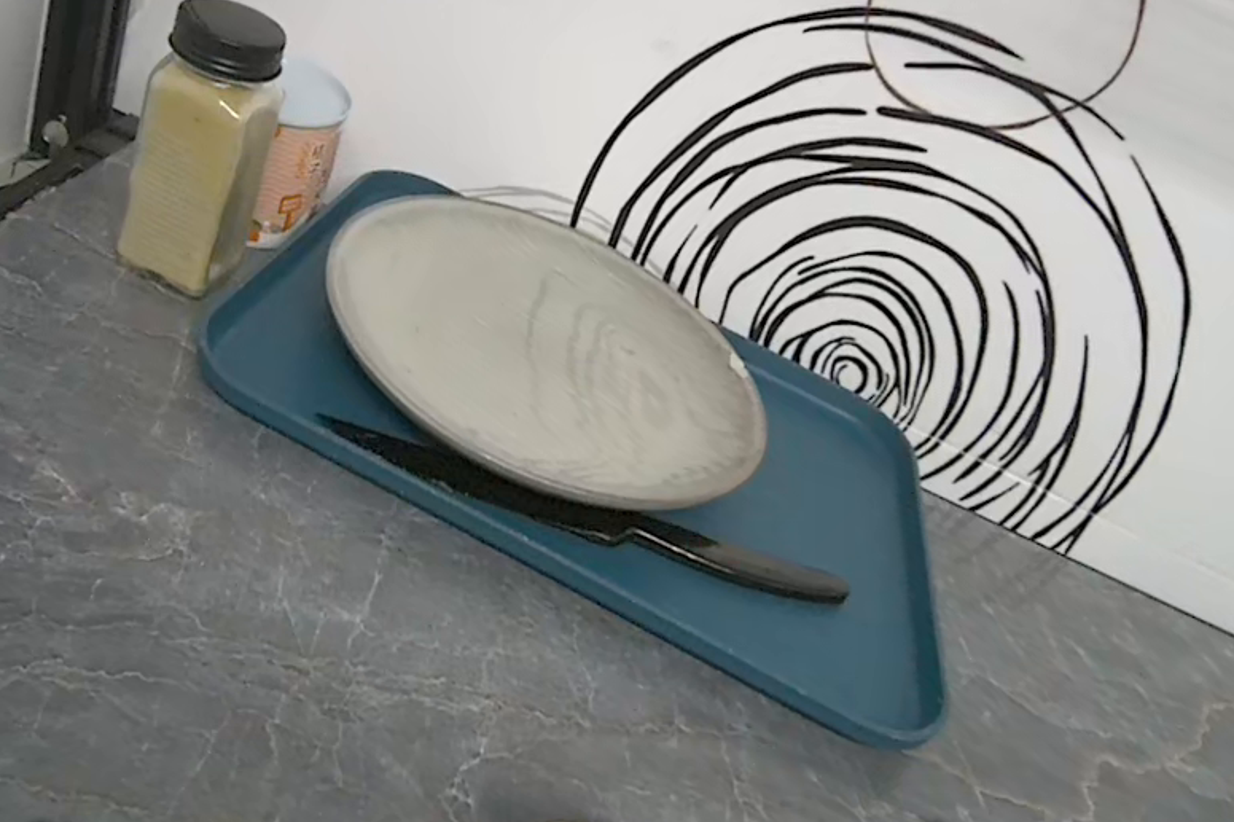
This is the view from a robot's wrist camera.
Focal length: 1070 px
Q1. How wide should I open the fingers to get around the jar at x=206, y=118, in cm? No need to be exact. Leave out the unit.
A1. 5

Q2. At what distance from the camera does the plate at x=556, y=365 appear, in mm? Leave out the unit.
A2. 474

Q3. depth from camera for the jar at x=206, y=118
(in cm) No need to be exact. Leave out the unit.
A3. 40

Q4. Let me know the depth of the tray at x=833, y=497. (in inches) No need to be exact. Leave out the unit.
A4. 19

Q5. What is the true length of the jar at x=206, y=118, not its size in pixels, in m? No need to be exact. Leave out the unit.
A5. 0.11

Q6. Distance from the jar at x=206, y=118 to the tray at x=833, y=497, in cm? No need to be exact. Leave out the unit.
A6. 31

